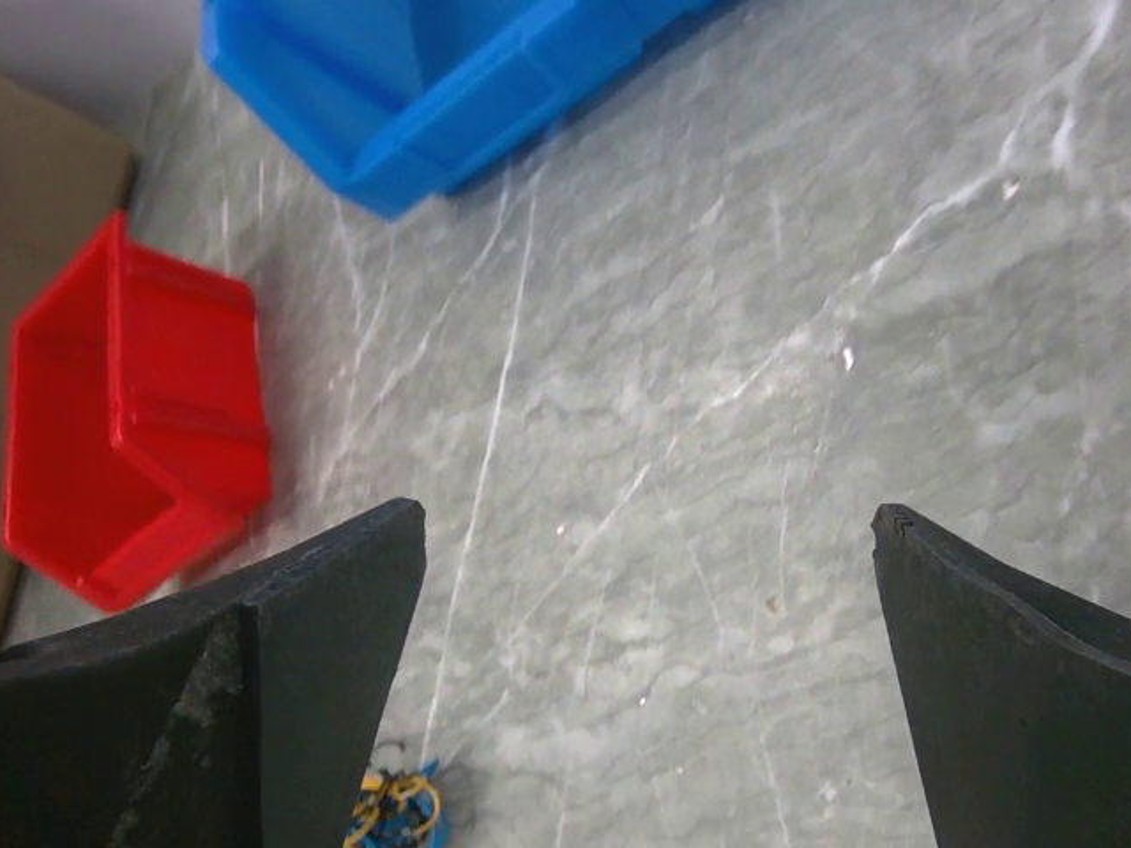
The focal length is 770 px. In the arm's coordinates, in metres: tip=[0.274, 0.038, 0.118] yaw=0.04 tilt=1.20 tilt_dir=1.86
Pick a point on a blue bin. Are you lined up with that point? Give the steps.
Blue bin: at (361, 66)
Where the gripper would land, going straight down: (847, 556)
Offset right in the image ≈ -0.214 m
Offset up in the image ≈ 0.242 m
Image right, in the arm's axes = (cos(yaw), sin(yaw)) = (cos(0.04), sin(0.04)) = (0.999, 0.040)
Image up, in the arm's axes = (-sin(yaw), cos(yaw)) = (-0.040, 0.999)
Move = offset right × image right + offset up × image up = -0.214 × (0.999, 0.040) + 0.242 × (-0.040, 0.999) = (-0.223, 0.233) m
Target = tip + move = (0.274, 0.038) + (-0.223, 0.233) = (0.051, 0.271) m
Distance to move = √((-0.223)² + 0.233²) = 0.323 m
Lined up (within 0.02 m)? 0.323 ≥ 0.02, so no
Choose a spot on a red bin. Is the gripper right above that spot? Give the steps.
Red bin: at (138, 451)
Where the gripper would land, going straight down: (847, 556)
Offset right in the image ≈ -0.309 m
Offset up in the image ≈ 0.055 m
Image right, in the arm's axes = (cos(yaw), sin(yaw)) = (cos(0.04), sin(0.04)) = (0.999, 0.040)
Image up, in the arm's axes = (-sin(yaw), cos(yaw)) = (-0.040, 0.999)
Move = offset right × image right + offset up × image up = -0.309 × (0.999, 0.040) + 0.055 × (-0.040, 0.999) = (-0.311, 0.043) m
Target = tip + move = (0.274, 0.038) + (-0.311, 0.043) = (-0.037, 0.081) m
Distance to move = √((-0.311)² + 0.043²) = 0.314 m
Lined up (within 0.02 m)? 0.314 ≥ 0.02, so no
